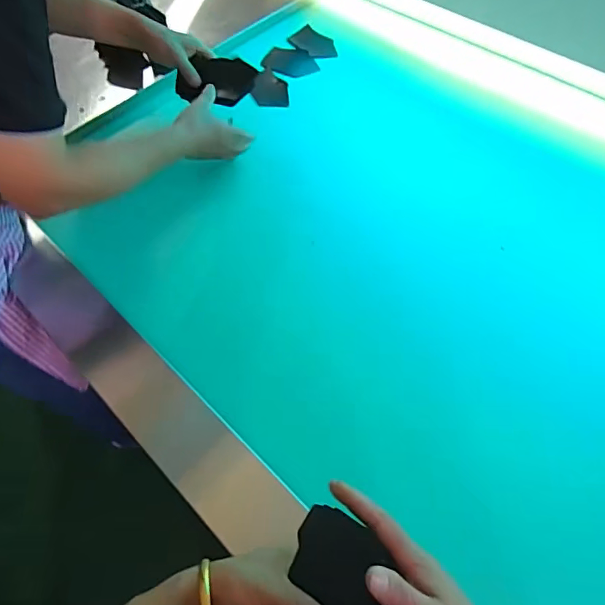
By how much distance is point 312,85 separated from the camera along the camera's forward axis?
3.321ft

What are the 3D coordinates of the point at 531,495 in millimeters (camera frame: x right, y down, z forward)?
(386, 325, 755)

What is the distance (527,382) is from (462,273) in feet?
0.77

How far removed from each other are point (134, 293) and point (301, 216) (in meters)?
0.36

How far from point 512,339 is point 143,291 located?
0.69m

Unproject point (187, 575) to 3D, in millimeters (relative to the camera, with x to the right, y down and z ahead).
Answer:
(-95, 226, 371)

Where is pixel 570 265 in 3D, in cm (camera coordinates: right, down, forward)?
(49.1, -6.8, 82.3)

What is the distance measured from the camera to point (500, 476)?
2.606 ft

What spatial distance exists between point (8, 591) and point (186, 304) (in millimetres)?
1230

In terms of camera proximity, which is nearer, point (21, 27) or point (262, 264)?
point (21, 27)

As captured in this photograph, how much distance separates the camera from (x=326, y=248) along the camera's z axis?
0.95 meters

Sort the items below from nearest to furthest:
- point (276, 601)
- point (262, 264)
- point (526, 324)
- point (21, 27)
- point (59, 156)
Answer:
1. point (276, 601)
2. point (21, 27)
3. point (59, 156)
4. point (526, 324)
5. point (262, 264)

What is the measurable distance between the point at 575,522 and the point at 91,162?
888mm

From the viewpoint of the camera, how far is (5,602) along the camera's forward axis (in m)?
1.37

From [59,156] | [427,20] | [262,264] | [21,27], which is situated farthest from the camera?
[427,20]

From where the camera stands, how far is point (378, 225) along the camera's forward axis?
0.94m

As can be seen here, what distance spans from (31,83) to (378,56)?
0.83m

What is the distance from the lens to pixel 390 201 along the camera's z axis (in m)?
0.94

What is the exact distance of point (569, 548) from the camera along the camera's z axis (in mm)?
682

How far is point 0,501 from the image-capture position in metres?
1.47

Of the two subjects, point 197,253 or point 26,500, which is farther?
point 26,500

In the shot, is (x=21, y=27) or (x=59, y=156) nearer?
(x=21, y=27)

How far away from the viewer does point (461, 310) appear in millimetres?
890
